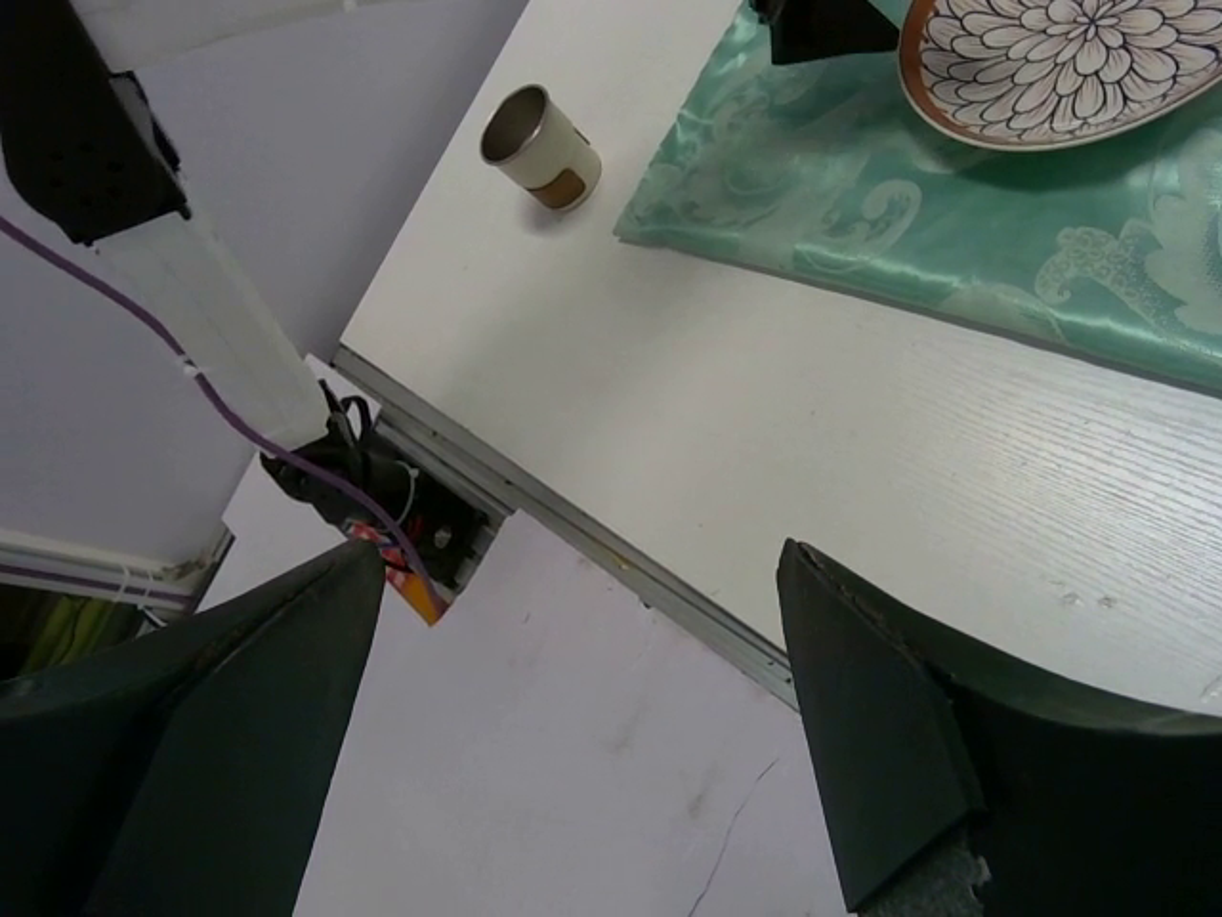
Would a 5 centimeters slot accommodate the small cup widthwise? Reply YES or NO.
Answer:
NO
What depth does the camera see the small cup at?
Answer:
61.6 centimeters
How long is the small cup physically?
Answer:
10.9 centimeters
